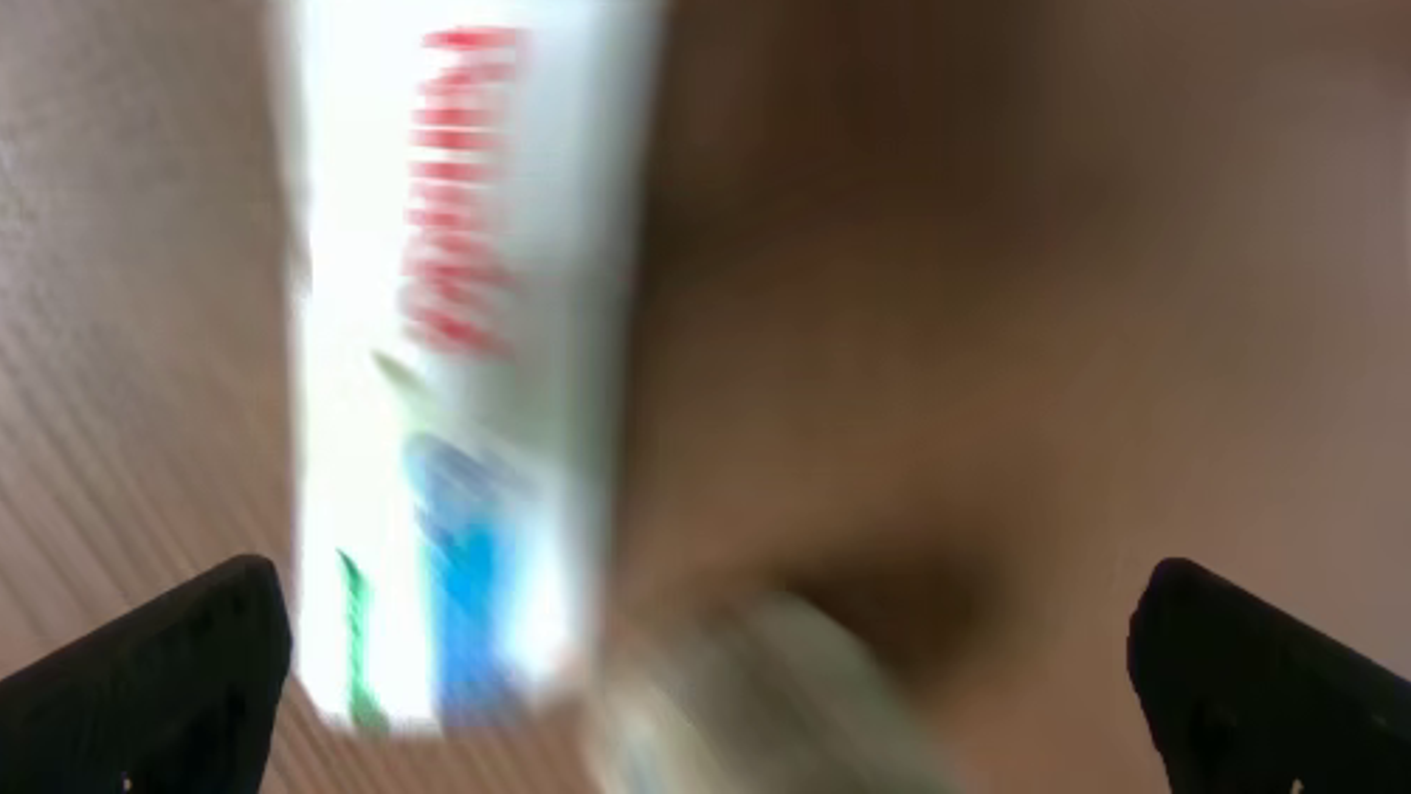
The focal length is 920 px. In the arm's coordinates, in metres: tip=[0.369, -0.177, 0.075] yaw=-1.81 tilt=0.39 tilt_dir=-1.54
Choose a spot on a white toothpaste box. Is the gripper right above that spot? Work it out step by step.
White toothpaste box: at (466, 63)
Going straight down, the gripper lands at: (556, 368)
Offset right in the picture: about -0.011 m
Offset up in the picture: about 0.049 m
Picture right, in the arm's axes = (cos(yaw), sin(yaw)) = (cos(-1.81), sin(-1.81)) = (-0.237, -0.972)
Picture up, in the arm's axes = (-sin(yaw), cos(yaw)) = (0.972, -0.237)
Move = offset right * picture right + offset up * picture up = -0.011 * (-0.237, -0.972) + 0.049 * (0.972, -0.237) = (0.050, -0.001) m
New position = tip + move = (0.369, -0.177) + (0.050, -0.001) = (0.419, -0.178) m
Length of the move = sqrt(0.050^2 + (-0.001)^2) = 0.050 m
Lined up (within 0.02 m)? 0.050 >= 0.02, so no
